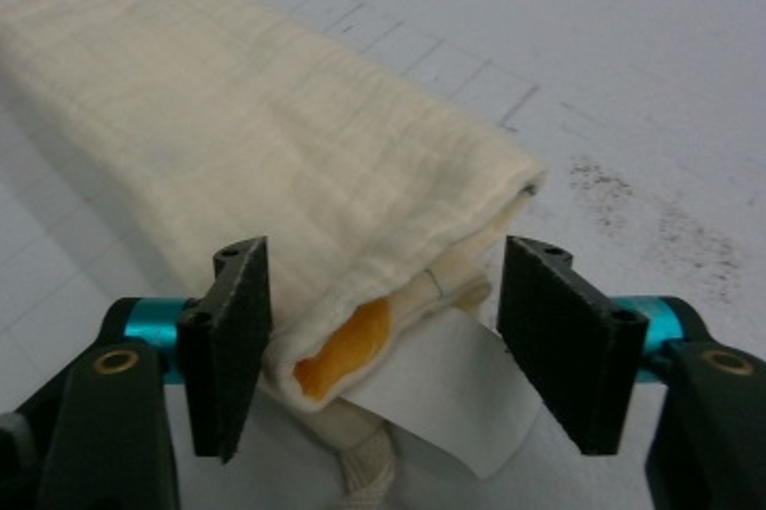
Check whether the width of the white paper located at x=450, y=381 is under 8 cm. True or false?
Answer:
true
